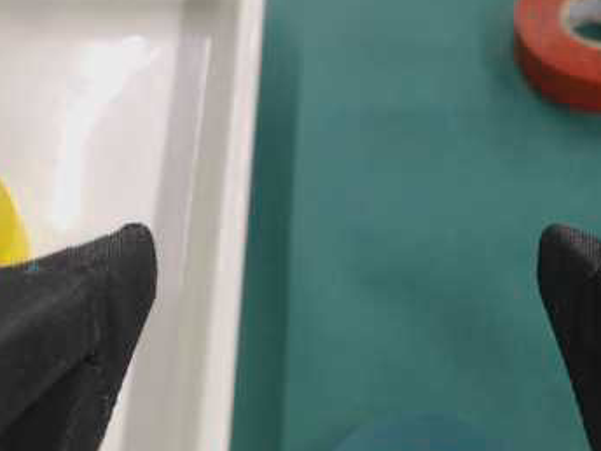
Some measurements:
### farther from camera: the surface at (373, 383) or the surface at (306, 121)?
surface at (306, 121)

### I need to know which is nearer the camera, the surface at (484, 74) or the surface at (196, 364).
surface at (196, 364)

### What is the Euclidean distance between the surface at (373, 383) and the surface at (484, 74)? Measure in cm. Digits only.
15.7

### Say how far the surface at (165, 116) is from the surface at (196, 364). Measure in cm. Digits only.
13.2

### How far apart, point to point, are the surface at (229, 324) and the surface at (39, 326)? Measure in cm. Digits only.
23.8

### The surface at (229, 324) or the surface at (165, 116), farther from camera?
surface at (165, 116)

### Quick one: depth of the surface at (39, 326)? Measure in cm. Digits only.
12.6

